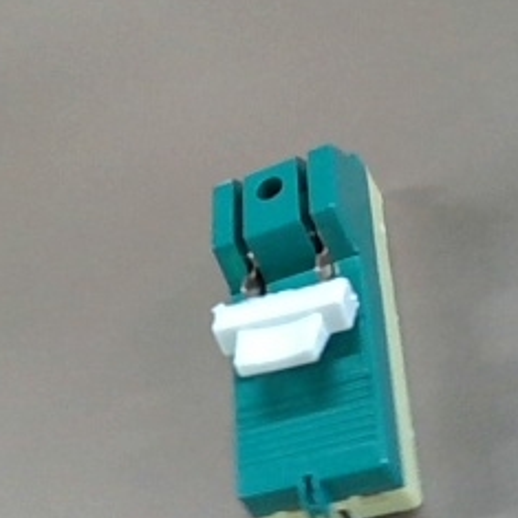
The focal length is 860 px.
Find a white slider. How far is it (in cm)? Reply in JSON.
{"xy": [276, 331], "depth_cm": 22.7}
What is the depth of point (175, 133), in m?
0.383
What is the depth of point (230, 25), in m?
0.410
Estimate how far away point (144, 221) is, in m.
0.358
